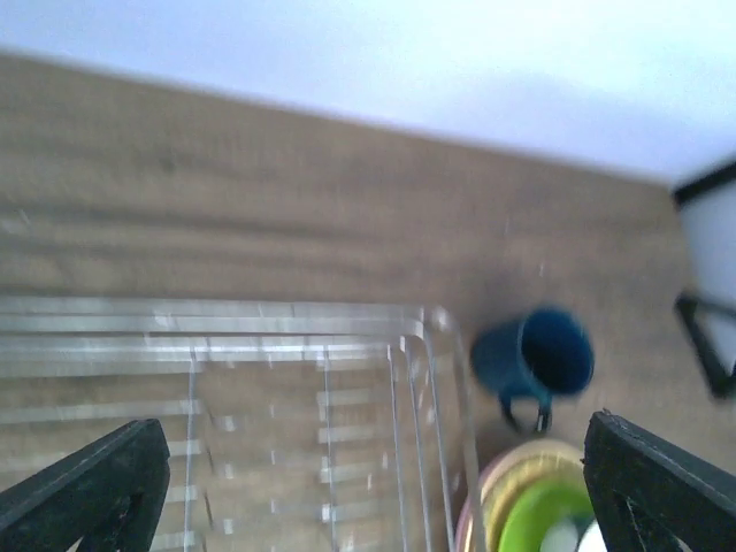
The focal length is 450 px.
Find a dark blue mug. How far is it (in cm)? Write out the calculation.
Pixel: (535, 355)
Edge pixels: (496, 393), (585, 332)
Size in the image = sqrt((585 - 496)**2 + (393 - 332)**2) = 108 px
Physical size ~ 10.4 cm
Depth = focal length * physical size / size in the image = 450 * 10.4 / 108 = 43.3 cm
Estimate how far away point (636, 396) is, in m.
0.55
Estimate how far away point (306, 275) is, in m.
0.43
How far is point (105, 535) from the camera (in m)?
0.08
